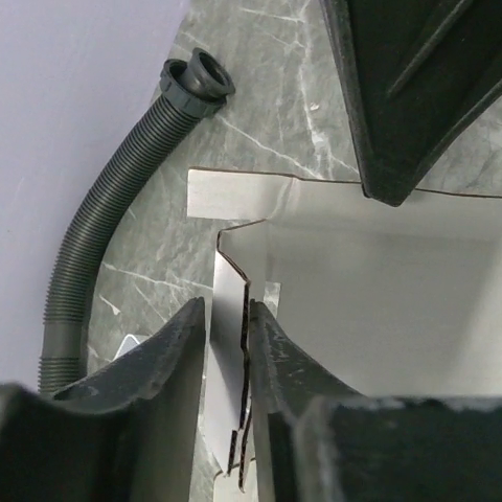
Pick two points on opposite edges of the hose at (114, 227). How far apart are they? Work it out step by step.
Physical size: about 38.8 cm
Edges: (39, 368), (207, 53)
Size in the image = sqrt((207 - 39)^2 + (368 - 53)^2) = 357 px
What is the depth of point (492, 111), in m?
0.30
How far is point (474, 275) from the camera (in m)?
0.16
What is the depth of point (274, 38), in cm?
44.7
